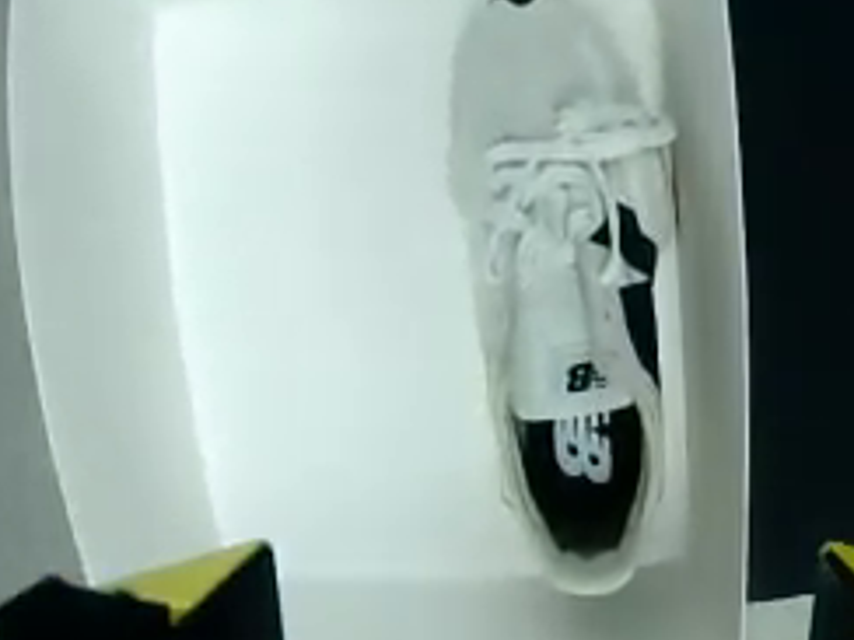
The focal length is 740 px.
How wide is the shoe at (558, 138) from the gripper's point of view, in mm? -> It's about 82 millimetres across.
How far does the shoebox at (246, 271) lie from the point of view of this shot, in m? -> Around 0.404 metres.
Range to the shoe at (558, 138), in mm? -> Somewhere near 323 millimetres.
